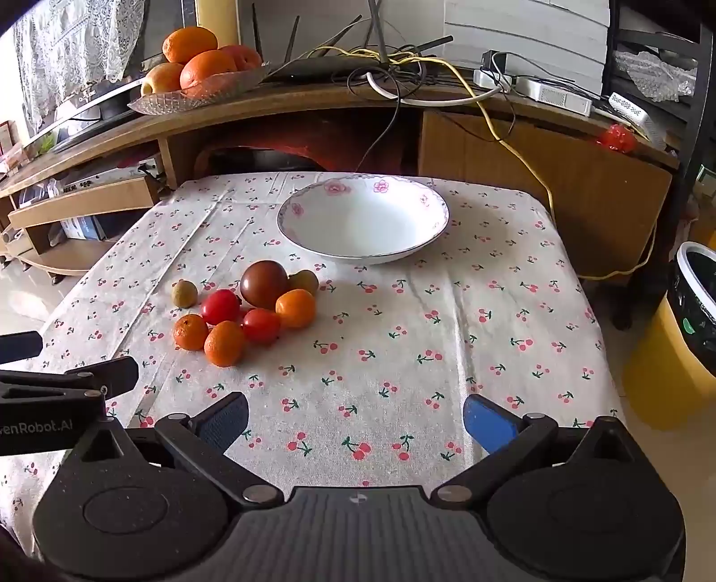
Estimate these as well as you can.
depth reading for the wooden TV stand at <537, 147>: 0.378 meters
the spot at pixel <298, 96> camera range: 0.368 meters
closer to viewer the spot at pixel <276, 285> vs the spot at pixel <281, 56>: the spot at pixel <276, 285>
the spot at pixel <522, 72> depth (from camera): 0.484 meters
